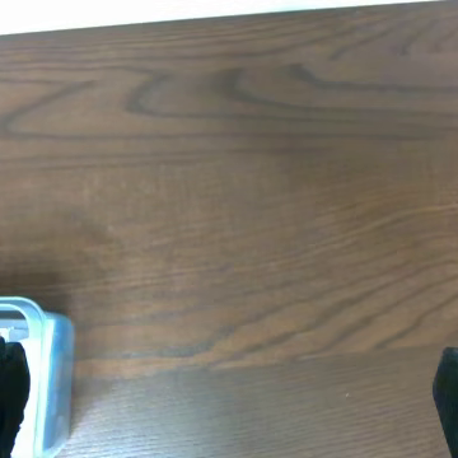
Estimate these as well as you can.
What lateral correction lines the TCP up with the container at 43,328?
I'd say 5.6 inches to the left.

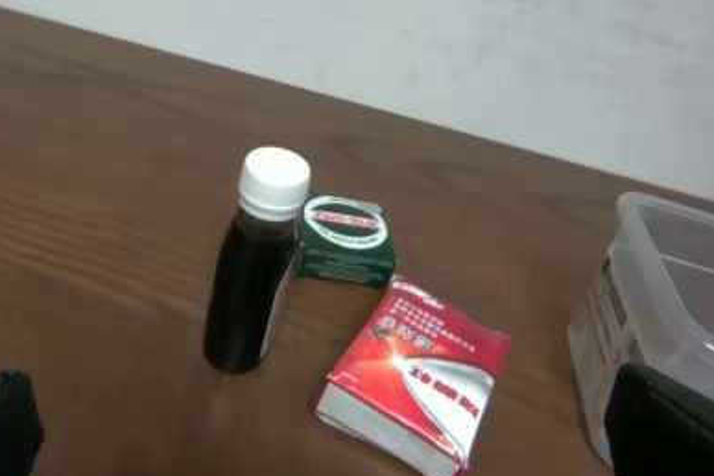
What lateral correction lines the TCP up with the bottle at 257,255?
I'd say 0.9 inches to the left.

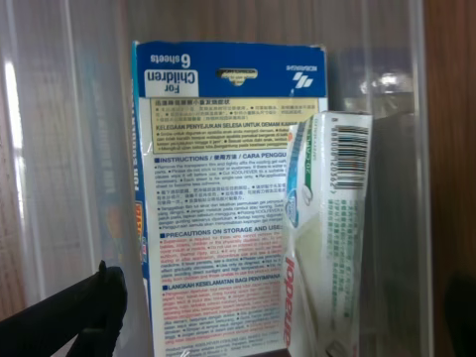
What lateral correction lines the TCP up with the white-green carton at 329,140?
I'd say 0.7 inches to the right.

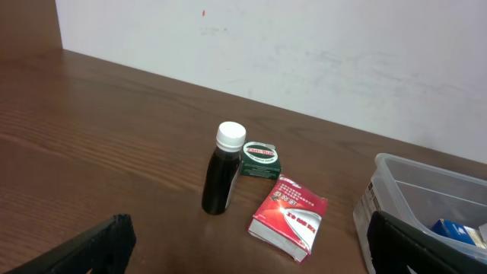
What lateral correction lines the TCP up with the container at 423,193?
I'd say 9.3 inches to the right.

